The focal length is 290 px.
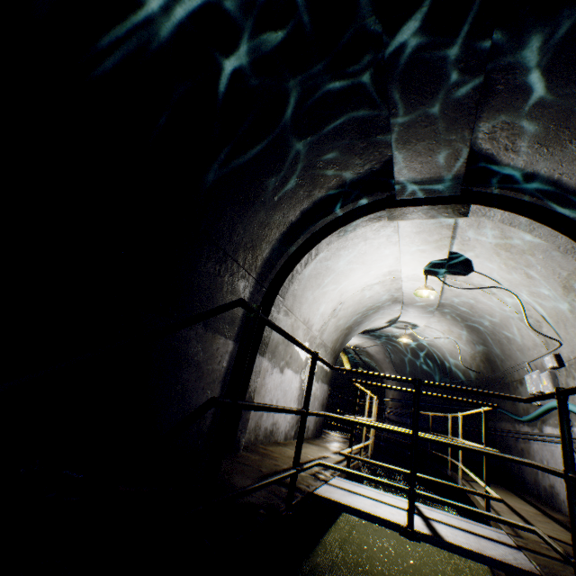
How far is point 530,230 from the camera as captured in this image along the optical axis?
356cm

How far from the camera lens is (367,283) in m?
6.67

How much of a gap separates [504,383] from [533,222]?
5611 mm

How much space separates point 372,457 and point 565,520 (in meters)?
7.70

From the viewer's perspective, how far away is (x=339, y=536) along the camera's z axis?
13.4 ft

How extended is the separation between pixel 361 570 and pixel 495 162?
521 cm

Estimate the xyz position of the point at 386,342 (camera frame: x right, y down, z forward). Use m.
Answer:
(4.12, 2.28, 12.05)

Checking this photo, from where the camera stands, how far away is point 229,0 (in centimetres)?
214

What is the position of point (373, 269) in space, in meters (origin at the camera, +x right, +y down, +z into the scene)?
(1.83, -0.40, 6.19)

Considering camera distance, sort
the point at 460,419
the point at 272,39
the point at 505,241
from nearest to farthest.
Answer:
the point at 272,39 → the point at 505,241 → the point at 460,419

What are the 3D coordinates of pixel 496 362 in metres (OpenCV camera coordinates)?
(5.39, 1.92, 7.45)

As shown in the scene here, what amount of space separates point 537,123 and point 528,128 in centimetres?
8

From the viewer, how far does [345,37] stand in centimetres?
252

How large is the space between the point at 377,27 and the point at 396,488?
4.07 meters

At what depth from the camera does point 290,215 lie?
4000 mm

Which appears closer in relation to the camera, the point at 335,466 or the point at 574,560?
the point at 574,560

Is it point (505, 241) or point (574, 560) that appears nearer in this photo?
point (574, 560)

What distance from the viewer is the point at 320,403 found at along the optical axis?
7820mm

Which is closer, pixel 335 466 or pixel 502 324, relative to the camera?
pixel 335 466

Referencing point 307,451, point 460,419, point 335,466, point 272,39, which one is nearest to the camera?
point 272,39

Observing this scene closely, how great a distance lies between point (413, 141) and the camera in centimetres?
327

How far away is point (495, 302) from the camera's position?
19.2 ft

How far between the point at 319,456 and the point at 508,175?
484cm
